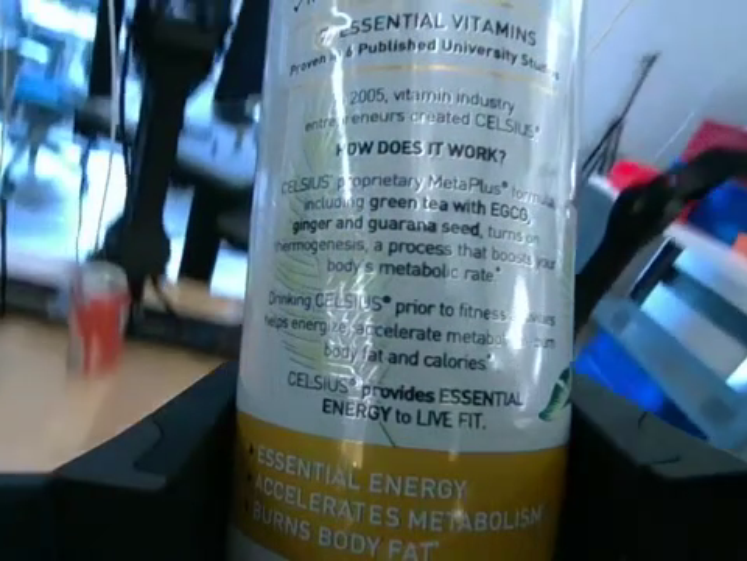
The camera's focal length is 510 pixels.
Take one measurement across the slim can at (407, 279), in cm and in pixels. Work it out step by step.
True size ≈ 4.8 cm
Endpoints: (250, 275), (572, 284)
Size in pixels = √((572 - 250)² + (284 - 275)²) = 322 px
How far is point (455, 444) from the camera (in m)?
0.063
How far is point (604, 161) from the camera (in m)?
3.502
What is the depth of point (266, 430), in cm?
7.1
